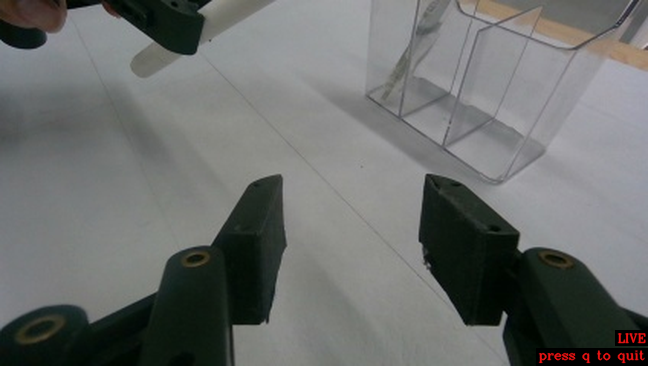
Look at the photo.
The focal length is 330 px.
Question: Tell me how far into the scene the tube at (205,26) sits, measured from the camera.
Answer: Its depth is about 150 mm.

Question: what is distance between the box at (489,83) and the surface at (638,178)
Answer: They're about 121 mm apart.

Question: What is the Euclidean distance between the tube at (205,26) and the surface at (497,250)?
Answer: Around 148 mm, point to point.

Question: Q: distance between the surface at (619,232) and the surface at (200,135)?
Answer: Somewhere around 264 mm.

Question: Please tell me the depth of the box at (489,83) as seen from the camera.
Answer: 173 mm or so.

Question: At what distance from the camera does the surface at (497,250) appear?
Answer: The camera is 71 mm from the surface at (497,250).

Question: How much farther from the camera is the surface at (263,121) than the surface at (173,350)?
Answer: by 206 mm

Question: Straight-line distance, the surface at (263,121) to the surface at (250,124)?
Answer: Just about 11 mm.

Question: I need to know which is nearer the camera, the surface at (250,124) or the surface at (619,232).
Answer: The surface at (619,232) is closer to the camera.

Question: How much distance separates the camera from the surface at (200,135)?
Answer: 242 mm.

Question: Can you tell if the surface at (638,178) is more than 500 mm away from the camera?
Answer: no

